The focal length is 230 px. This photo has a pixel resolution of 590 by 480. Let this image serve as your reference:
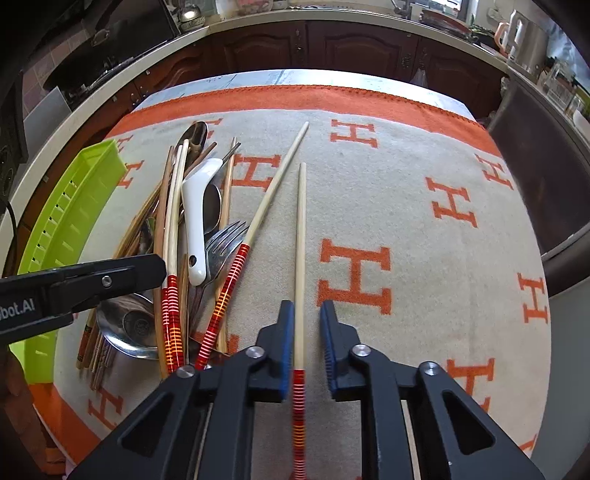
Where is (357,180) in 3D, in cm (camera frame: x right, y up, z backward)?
(4.1, 5.8, -17.1)

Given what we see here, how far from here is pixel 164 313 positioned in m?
0.11

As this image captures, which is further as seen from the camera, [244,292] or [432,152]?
[432,152]

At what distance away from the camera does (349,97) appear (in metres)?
0.23

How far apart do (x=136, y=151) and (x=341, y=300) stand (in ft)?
1.02

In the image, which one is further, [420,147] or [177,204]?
[420,147]

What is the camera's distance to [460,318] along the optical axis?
0.397 feet

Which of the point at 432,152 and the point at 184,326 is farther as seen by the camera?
the point at 432,152

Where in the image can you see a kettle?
[524, 37]

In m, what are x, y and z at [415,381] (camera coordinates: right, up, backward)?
(0.040, -0.047, -0.067)

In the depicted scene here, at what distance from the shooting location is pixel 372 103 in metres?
0.23

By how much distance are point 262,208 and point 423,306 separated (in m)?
0.12

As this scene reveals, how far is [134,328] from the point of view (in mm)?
114

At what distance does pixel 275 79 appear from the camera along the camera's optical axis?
28.0 cm

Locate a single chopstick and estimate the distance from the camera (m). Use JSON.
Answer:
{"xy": [301, 236], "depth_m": 0.150}

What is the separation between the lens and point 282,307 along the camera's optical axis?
115mm

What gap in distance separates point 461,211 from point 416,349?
122mm

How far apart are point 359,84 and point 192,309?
358 mm

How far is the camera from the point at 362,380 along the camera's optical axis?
0.07 metres
